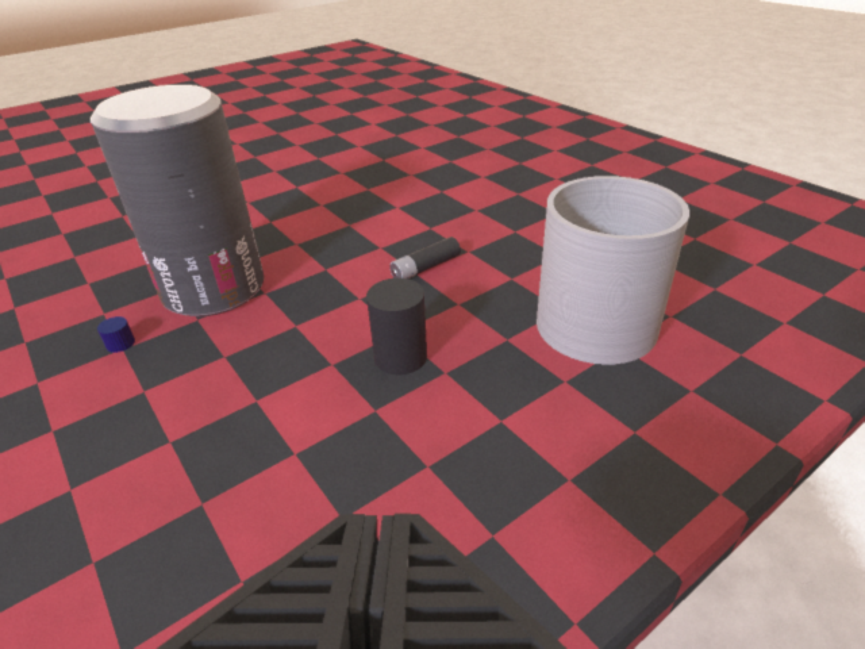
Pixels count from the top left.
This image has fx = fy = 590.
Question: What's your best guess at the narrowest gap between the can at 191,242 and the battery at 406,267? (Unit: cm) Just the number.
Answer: 8.3

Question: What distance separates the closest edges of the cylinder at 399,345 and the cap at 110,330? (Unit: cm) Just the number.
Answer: 14.4

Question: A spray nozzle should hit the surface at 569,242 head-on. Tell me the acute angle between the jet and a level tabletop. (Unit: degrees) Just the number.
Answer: 0

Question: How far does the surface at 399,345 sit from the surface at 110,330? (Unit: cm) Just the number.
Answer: 16.8

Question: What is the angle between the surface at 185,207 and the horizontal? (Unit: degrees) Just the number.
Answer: 90

